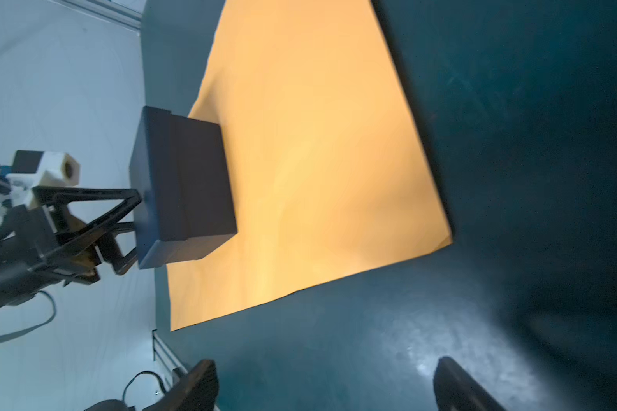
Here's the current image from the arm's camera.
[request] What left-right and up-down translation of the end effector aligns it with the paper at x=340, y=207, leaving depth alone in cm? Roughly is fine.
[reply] Right by 1 centimeter, then up by 2 centimeters.
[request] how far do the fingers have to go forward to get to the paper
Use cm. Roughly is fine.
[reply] 9 centimeters.
